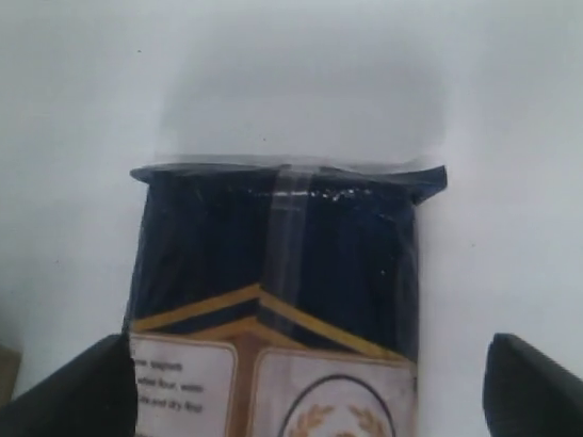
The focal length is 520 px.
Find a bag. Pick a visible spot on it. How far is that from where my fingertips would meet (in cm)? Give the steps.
Where the fingertips would meet: at (311, 372), depth ~ 12.0 cm
Bag: at (271, 319), depth ~ 14.1 cm
Ahead = object depth - fingertip depth = 14.1 - 12.0 = 2.1 cm
Right of the fingertips ~ -1.1 cm
Down from the fingertips ~ -0.8 cm
Straight-line distance = sqrt(ahead**2 + right**2 + down**2) = sqrt(2.1**2 + (-1.1)**2 + (-0.8)**2) = 2.5 cm
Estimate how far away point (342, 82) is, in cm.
19.7
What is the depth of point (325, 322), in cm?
14.1
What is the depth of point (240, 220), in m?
0.150
